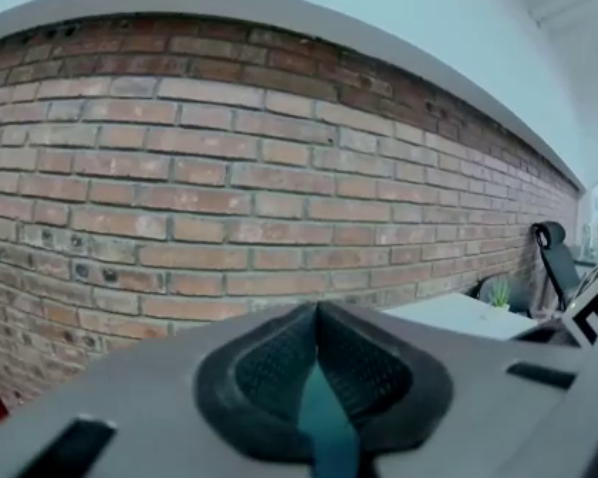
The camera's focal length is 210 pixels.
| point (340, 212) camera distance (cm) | 49.2 |
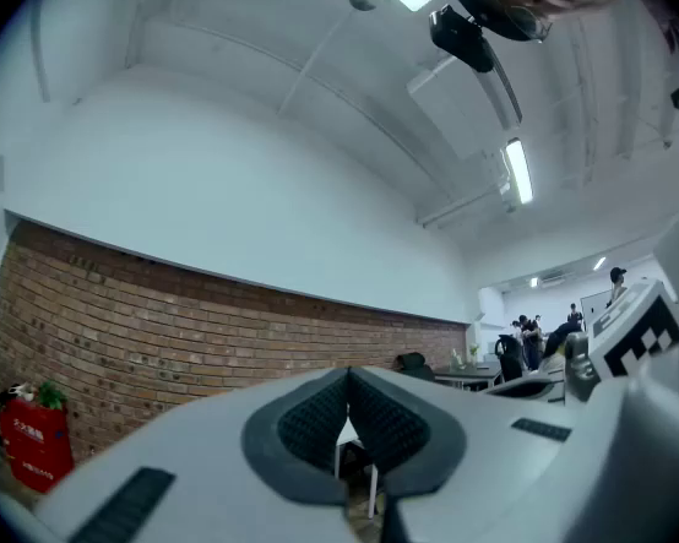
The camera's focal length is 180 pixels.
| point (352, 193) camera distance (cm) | 172.8 |
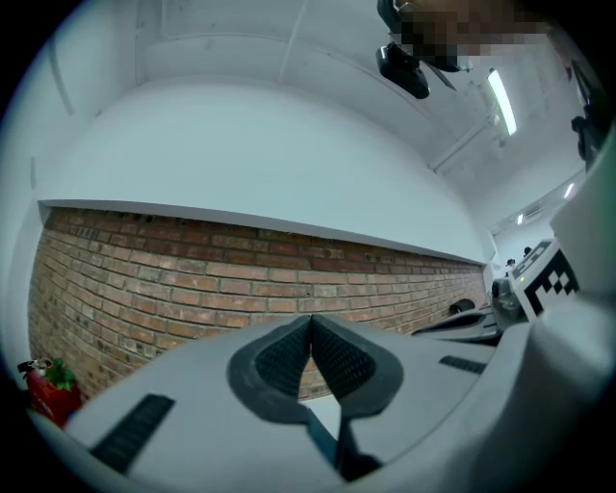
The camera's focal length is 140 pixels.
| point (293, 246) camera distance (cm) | 61.2 |
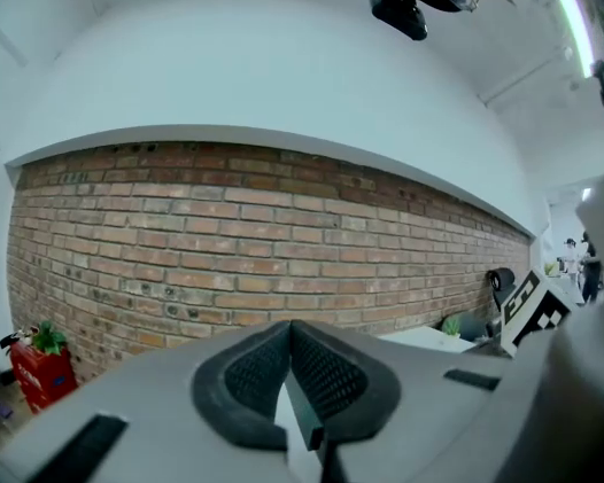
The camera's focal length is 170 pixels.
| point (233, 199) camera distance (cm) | 53.9 |
